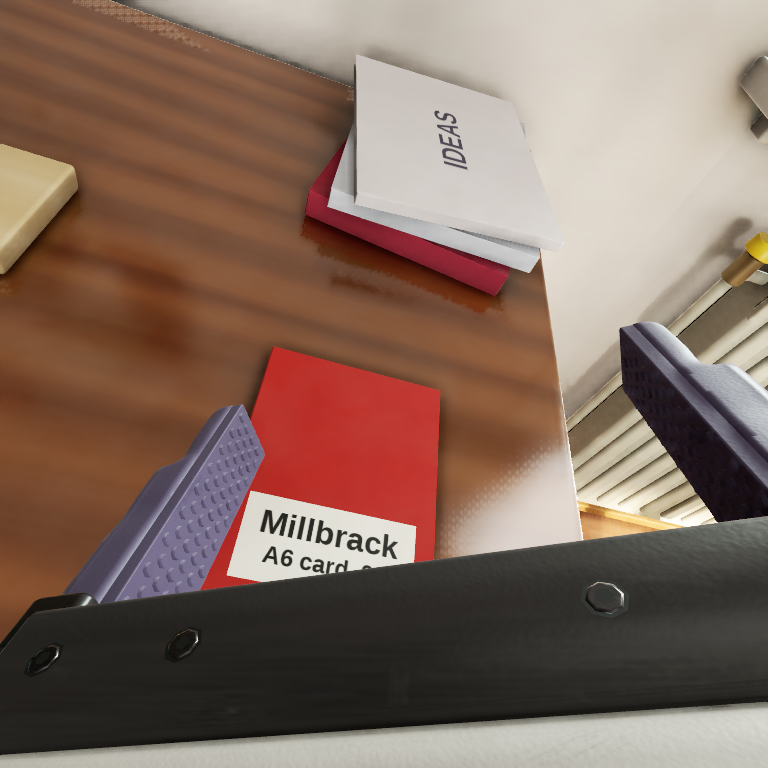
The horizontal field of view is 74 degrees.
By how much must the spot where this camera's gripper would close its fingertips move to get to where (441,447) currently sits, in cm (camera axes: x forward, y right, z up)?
(14.6, 2.1, -3.4)

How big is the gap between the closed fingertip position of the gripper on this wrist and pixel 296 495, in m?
0.122

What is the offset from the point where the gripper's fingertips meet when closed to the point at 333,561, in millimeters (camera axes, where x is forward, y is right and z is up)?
(83, -36, -78)

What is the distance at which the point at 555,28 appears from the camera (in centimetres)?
49.0

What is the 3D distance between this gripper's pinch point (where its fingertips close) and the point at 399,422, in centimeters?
14.1

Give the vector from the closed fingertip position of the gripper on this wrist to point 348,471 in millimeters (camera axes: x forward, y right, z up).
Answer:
(112, -31, -42)

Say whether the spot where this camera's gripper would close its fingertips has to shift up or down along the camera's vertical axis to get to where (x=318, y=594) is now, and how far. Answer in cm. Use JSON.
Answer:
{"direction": "down", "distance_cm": 2.3}

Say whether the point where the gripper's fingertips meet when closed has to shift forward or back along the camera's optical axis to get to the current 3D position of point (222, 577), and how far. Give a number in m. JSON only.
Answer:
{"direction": "forward", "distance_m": 0.065}

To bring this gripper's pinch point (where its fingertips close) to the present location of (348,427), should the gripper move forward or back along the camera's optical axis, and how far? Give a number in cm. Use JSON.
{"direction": "forward", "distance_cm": 12.7}

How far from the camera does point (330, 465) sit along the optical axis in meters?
0.263

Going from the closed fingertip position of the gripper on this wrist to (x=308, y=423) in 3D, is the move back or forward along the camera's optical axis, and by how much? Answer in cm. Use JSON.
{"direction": "forward", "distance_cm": 12.2}

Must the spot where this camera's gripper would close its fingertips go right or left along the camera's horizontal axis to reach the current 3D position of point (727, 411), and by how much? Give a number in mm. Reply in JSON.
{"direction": "right", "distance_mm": 52}

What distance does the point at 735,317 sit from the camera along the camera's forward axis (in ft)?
2.115

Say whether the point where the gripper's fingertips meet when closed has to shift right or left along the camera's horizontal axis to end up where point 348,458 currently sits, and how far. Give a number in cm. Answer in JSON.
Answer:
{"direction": "left", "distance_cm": 3.1}

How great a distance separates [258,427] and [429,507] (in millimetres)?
98

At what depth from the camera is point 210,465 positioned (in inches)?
5.20

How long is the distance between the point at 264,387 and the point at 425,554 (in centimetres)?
12.2

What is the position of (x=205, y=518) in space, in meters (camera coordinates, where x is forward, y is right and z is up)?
(0.125, -0.044, -0.033)

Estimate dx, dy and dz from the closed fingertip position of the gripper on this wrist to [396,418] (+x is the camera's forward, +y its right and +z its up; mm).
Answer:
(140, -5, -16)

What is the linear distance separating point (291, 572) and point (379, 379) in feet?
0.405
